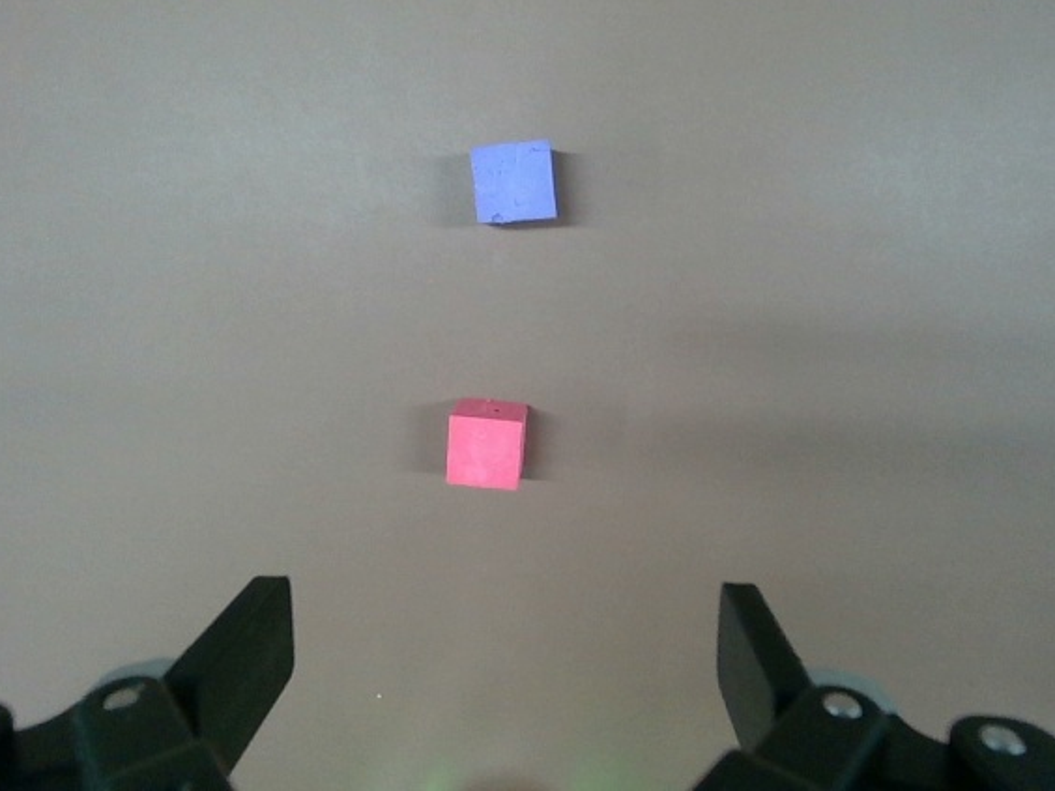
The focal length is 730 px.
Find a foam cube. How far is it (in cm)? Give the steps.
Pixel: (485, 434)
Opposite edges: (481, 487), (489, 400)
Apparent size = √((489 − 481)² + (487 − 400)²) = 87 px
True size ≈ 7.5 cm
Distance = focal length × true size / apparent size = 730 × 7.5 / 87 = 62.9 cm
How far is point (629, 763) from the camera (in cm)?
70.1
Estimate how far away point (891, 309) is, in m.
0.624
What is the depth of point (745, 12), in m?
0.587
